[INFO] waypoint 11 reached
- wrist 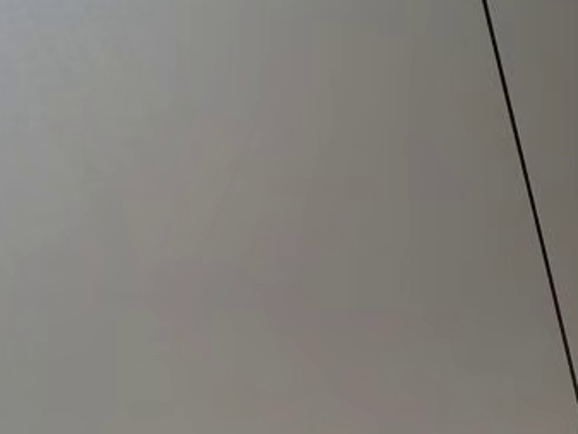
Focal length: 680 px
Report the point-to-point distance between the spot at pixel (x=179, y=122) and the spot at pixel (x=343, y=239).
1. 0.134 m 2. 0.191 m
1
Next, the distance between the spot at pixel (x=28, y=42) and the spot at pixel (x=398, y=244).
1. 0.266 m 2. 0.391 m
1
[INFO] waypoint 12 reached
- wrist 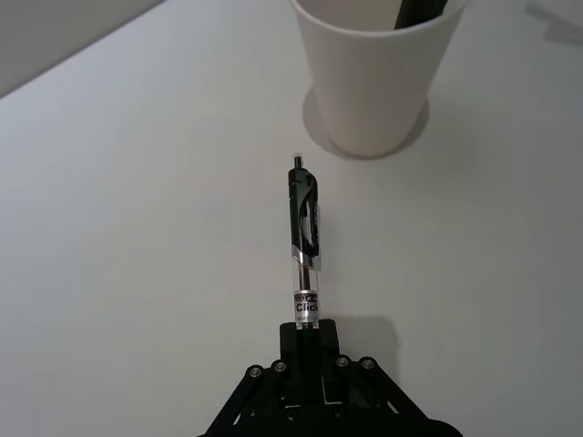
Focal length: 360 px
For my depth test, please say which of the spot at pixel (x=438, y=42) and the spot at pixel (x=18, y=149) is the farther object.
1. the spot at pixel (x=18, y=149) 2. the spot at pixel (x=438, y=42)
1
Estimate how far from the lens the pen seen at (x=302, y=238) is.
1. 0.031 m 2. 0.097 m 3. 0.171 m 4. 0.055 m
3
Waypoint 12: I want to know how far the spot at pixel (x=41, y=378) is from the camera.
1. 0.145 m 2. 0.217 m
2
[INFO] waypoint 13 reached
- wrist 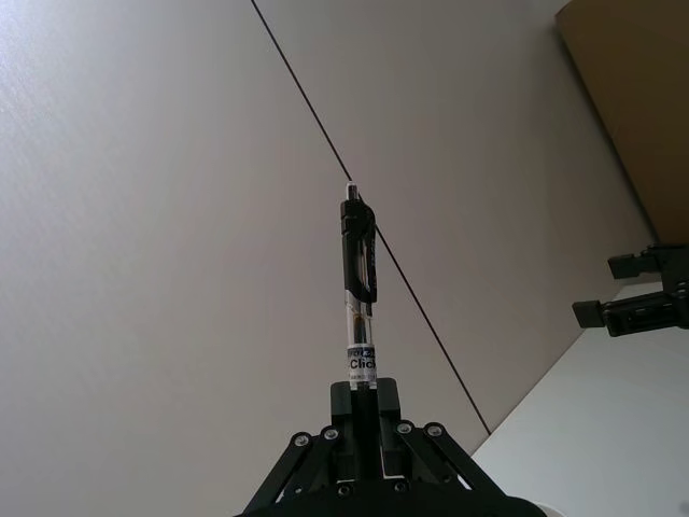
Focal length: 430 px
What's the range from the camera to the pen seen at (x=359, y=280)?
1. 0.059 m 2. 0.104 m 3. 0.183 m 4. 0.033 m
3
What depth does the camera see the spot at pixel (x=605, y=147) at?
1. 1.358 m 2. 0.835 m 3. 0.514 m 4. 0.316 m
2
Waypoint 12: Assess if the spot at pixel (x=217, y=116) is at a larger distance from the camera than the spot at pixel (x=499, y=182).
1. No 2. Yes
2
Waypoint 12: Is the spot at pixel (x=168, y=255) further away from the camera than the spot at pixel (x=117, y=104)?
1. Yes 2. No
2
